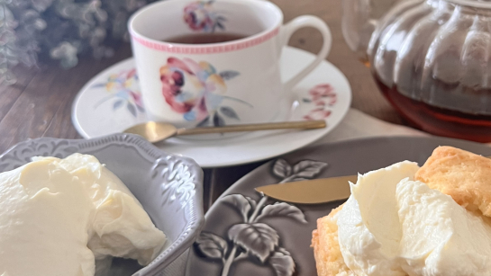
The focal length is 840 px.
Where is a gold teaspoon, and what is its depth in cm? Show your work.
Pixel: (172, 130)
Endpoints: (123, 132), (325, 125)
Span in pixels = √((325 − 123)² + (132 − 125)²) = 202 px
Physical span ≈ 10.0 cm
Depth = focal length × physical span ÷ span in pixels = 840 × 10.0 ÷ 202 = 41.6 cm
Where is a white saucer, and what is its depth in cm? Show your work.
Pixel: (210, 152)
Endpoints: (72, 114), (348, 109)
Span in pixels = √((348 − 72)² + (114 − 109)²) = 276 px
Physical span ≈ 14.4 cm
Depth = focal length × physical span ÷ span in pixels = 840 × 14.4 ÷ 276 = 43.8 cm
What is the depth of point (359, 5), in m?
0.457
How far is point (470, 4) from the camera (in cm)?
40.2
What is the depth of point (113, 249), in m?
0.334
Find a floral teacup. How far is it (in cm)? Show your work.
Pixel: (215, 64)
Endpoints: (136, 60), (327, 53)
Span in pixels = √((327 − 136)² + (60 − 53)²) = 191 px
Physical span ≈ 9.5 cm
Depth = focal length × physical span ÷ span in pixels = 840 × 9.5 ÷ 191 = 41.8 cm
